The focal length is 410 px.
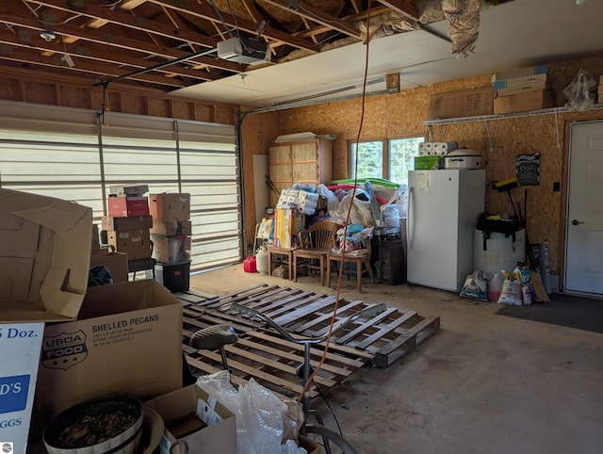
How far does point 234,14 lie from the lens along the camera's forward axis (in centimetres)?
349

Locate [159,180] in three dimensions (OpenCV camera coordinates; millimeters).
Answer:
(-2234, -735, 6520)

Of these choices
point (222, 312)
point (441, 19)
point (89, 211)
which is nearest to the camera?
point (89, 211)

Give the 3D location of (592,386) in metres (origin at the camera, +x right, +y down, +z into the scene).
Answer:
(2.11, 1.16, 3.01)

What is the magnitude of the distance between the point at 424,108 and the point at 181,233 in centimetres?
408

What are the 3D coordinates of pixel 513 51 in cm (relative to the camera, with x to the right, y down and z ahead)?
(234, -195, 459)

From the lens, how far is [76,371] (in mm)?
1143

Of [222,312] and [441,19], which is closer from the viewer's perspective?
[441,19]

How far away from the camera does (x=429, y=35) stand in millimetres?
3941

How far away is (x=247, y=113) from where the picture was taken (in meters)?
7.45

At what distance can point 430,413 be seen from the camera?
2736 mm

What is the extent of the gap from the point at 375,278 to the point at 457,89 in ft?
9.75

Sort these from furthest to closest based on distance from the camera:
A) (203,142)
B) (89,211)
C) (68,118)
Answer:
(203,142) > (68,118) > (89,211)

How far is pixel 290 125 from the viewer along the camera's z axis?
320 inches

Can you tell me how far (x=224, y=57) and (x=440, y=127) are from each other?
12.7 ft

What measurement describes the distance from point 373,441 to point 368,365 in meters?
0.99

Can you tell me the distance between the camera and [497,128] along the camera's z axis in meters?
5.65

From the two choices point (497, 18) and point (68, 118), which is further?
point (68, 118)

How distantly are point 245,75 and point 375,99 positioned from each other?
252cm

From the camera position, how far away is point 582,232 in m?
5.16

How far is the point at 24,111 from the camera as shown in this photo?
5117 millimetres

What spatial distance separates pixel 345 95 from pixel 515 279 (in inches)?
139

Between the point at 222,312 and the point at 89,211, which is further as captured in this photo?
the point at 222,312
